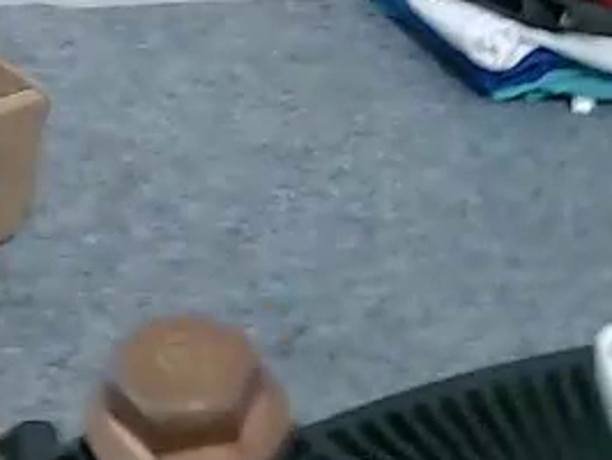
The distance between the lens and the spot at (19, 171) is 38 cm.
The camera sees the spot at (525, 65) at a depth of 66 cm.
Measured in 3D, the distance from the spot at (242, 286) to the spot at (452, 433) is 30 cm.
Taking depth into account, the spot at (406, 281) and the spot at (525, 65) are 24 cm apart.
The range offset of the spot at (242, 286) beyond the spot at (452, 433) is 30 cm.
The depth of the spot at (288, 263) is 46 cm.
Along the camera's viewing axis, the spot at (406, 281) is 48 cm out.
